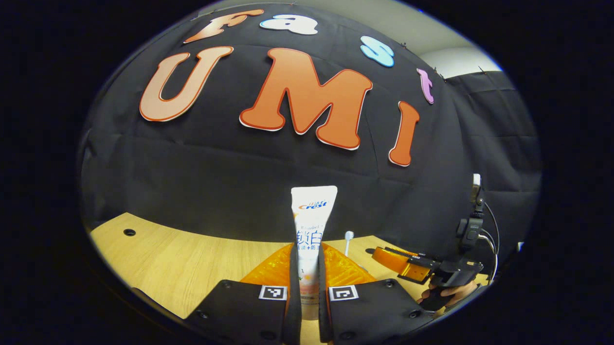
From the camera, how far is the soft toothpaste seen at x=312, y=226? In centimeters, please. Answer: ~12.0 cm
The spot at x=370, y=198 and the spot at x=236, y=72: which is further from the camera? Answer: the spot at x=370, y=198
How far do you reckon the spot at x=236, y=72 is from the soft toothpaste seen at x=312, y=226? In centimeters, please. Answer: ~46.7 cm
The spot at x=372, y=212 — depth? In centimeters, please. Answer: ~58.7 cm
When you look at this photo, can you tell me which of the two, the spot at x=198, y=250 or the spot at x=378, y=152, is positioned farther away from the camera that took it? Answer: the spot at x=378, y=152
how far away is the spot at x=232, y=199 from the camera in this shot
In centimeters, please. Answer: ~39.3 cm
